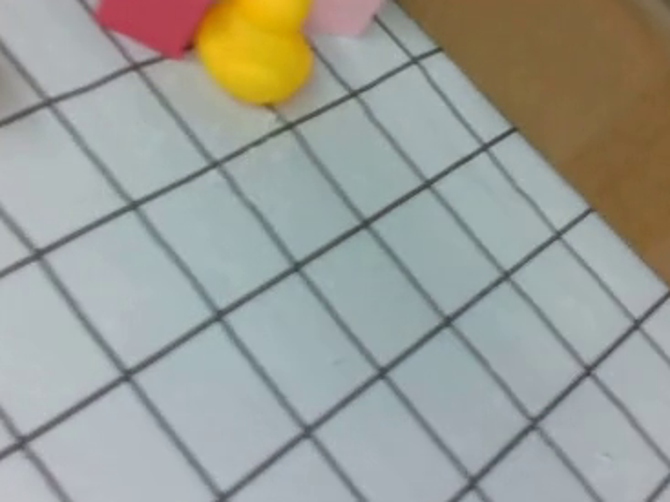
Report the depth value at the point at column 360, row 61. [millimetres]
464 millimeters
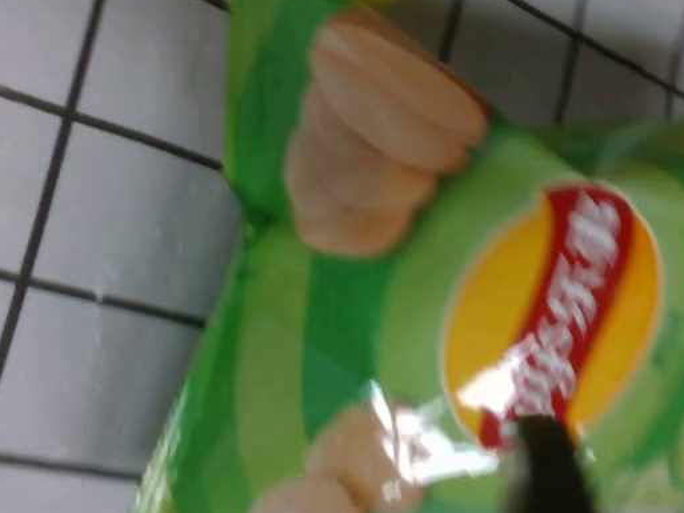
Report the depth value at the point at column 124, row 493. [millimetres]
203 millimeters
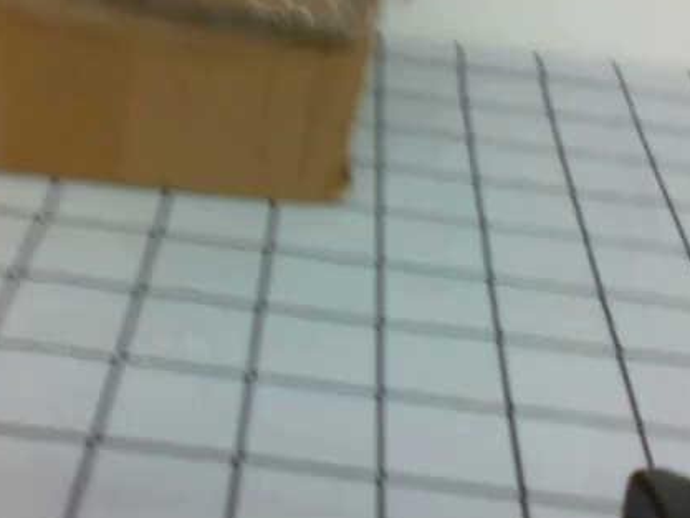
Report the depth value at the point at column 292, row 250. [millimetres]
423 millimeters
